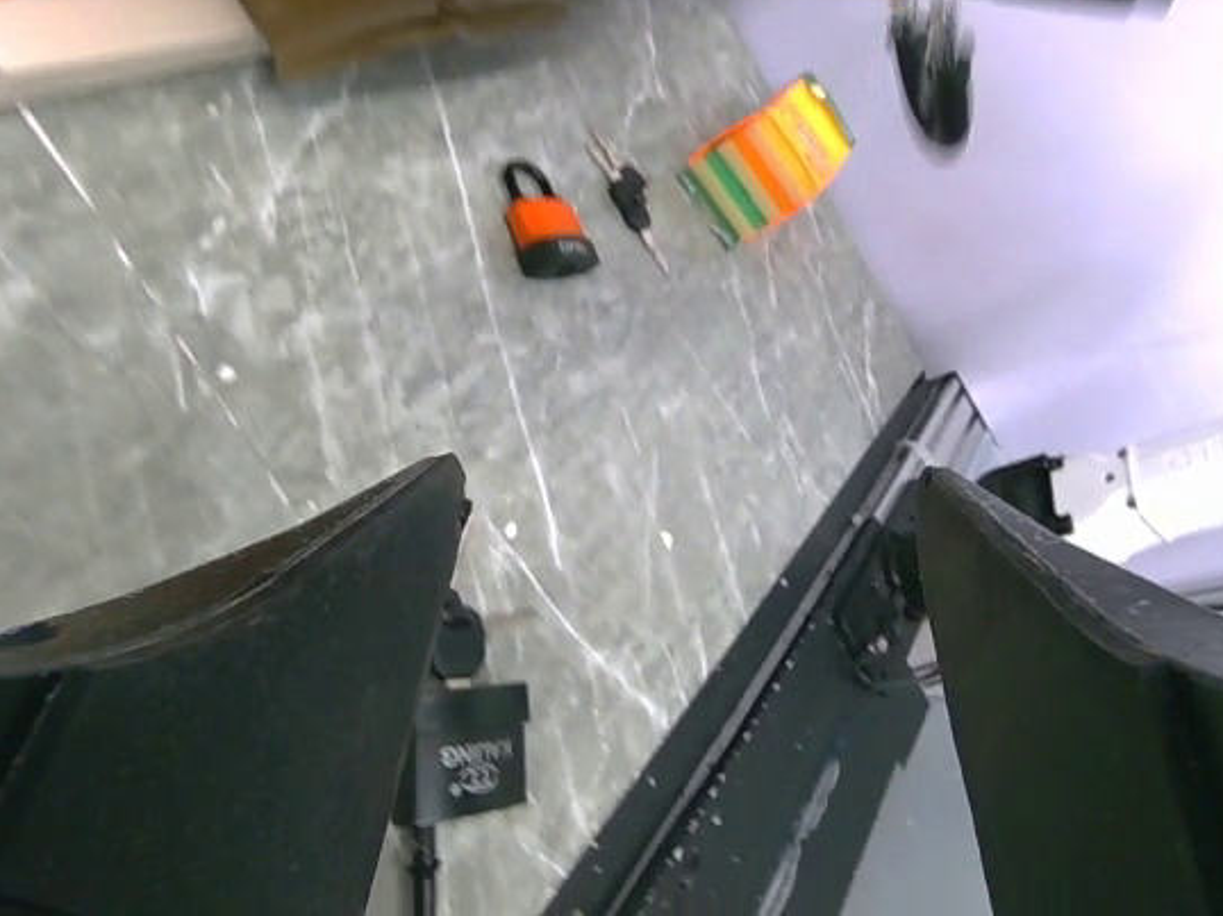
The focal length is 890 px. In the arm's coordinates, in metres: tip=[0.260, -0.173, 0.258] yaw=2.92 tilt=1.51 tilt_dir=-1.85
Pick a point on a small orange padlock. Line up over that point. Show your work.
Small orange padlock: at (551, 244)
Spot straight below the gripper: (155, 715)
Gap right in the image ≈ 0.103 m
Gap up in the image ≈ 0.262 m
Image right, in the arm's axes = (cos(yaw), sin(yaw)) = (cos(2.92), sin(2.92)) = (-0.976, 0.220)
Image up, in the arm's axes = (-sin(yaw), cos(yaw)) = (-0.220, -0.976)
Move = gap right × image right + gap up × image up = 0.103 × (-0.976, 0.220) + 0.262 × (-0.220, -0.976) = (-0.158, -0.233) m
New position = tip + move = (0.260, -0.173) + (-0.158, -0.233) = (0.102, -0.406) m
Length of the move = √((-0.158)² + (-0.233)²) = 0.282 m
Already lined up (within 0.02 m)? 0.282 ≥ 0.02, so no
